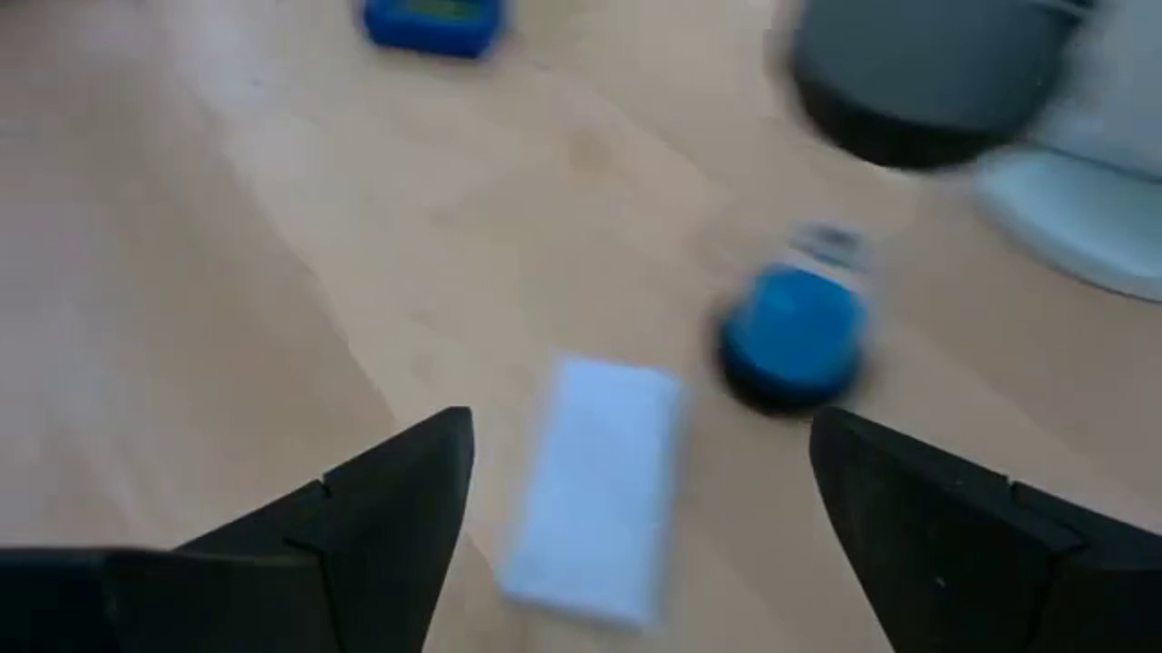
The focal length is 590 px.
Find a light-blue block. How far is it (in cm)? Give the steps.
Location: (583, 568)
Opposite edges: (574, 612), (628, 367)
Apparent size = √((628 − 574)² + (612 − 367)²) = 251 px
True size ≈ 6.1 cm
Distance from the camera = focal length × true size / apparent size = 590 × 6.1 / 251 = 14.3 cm
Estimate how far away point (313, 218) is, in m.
0.217
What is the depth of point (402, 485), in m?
0.075
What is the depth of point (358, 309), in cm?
19.2
